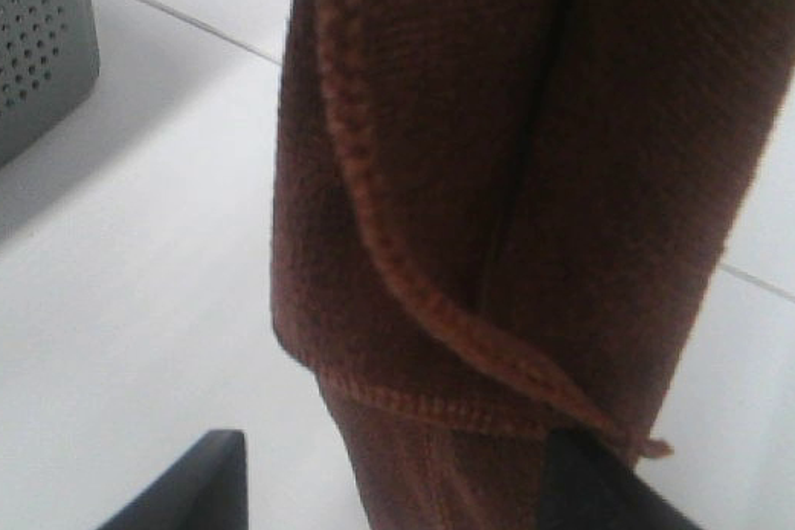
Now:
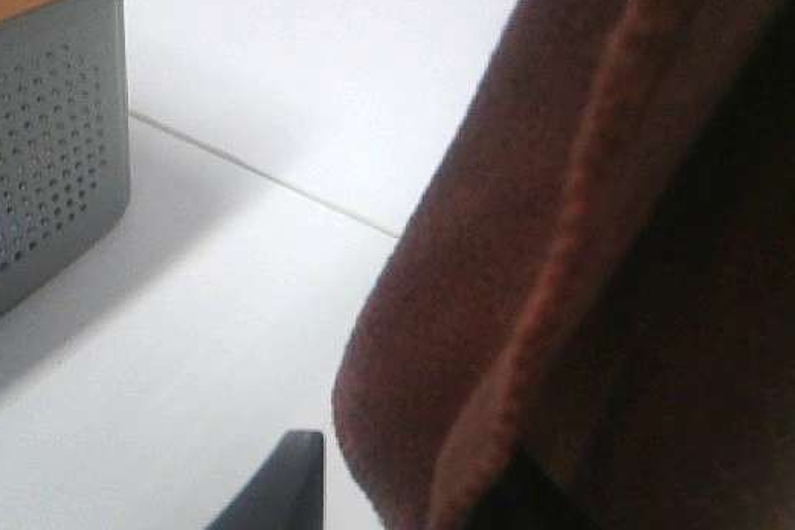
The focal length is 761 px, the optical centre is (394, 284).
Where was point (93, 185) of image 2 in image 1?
[55, 51]
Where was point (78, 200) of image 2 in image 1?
[40, 67]
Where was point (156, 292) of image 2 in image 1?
[128, 160]
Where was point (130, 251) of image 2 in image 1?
[100, 120]
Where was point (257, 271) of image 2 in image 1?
[230, 138]
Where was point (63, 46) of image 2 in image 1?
out of view
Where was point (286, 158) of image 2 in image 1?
[259, 22]
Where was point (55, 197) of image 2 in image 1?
[14, 62]
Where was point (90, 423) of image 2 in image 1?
[67, 286]
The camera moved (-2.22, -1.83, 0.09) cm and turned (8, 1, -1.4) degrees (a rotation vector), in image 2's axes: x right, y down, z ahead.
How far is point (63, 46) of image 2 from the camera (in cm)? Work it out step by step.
Same point in image 1: out of view, so can't triangulate
Depth by eye ~ 37.9 cm
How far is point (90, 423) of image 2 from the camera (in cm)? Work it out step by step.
Same point in image 1: (67, 286)
Lens distortion: small
With the camera's turn undone = (67, 286) rotated by (-8, -1, 1.4) degrees = (47, 385)
Disparity in x = 47 - 90 = -43 px
Pixels from centre = 47 - 394 = -347 px
Depth = (focal length * move right - pixels from centre * move ahead) / disparity = (761 * (-2.22) - (-347) * 0.09) / (-43) = (-1689.42 - (-31.23)) / (-43) = -1658.19 / (-43) = 38.6 cm
